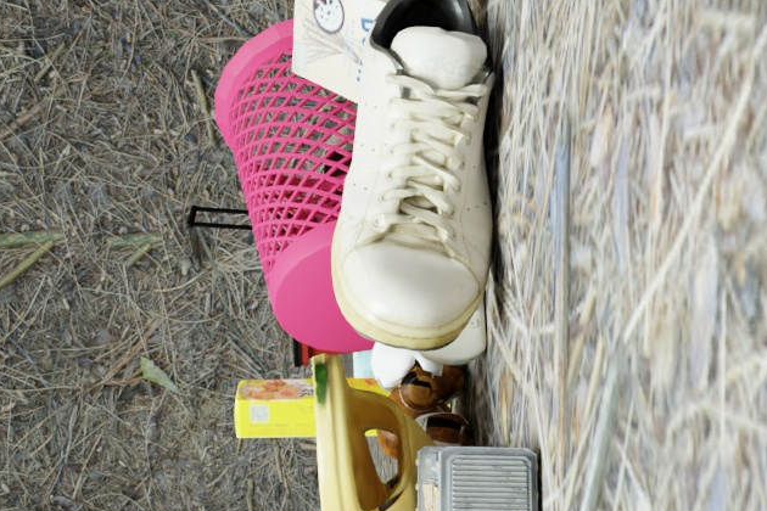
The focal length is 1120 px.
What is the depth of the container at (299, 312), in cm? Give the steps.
Opposite edges: (190, 207), (367, 348)
Actual span ≈ 20.5 cm
Span in the image = sqrt((367 - 190)^2 + (348 - 207)^2) = 226 px
Depth = focal length * actual span / span in the image = 1120 * 20.5 / 226 = 101.6 cm
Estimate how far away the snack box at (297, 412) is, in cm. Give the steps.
Opposite edges: (236, 393), (388, 393)
Actual span ≈ 10.7 cm
Span in the image = 388 - 236 = 152 px
Depth = focal length * actual span / span in the image = 1120 * 10.7 / 152 = 78.8 cm
